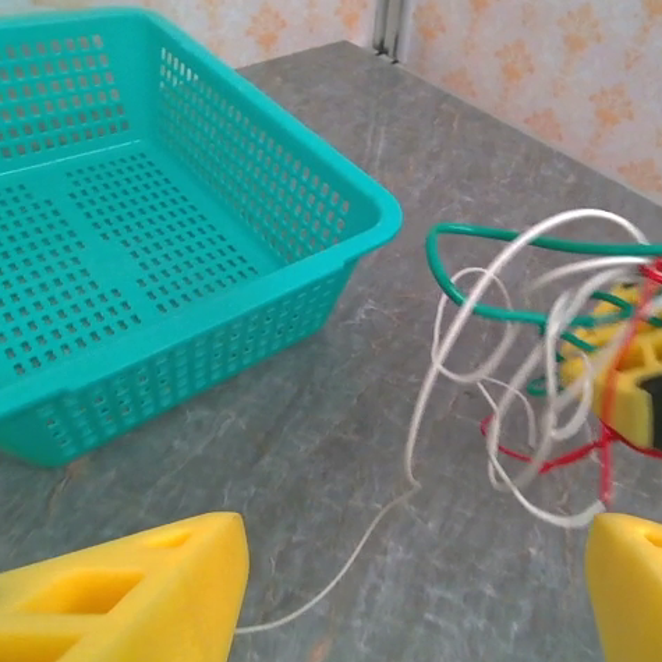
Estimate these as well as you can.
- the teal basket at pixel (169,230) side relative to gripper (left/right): left
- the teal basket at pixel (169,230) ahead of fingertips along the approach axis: 35.0cm
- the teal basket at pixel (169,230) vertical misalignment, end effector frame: down by 4.0cm
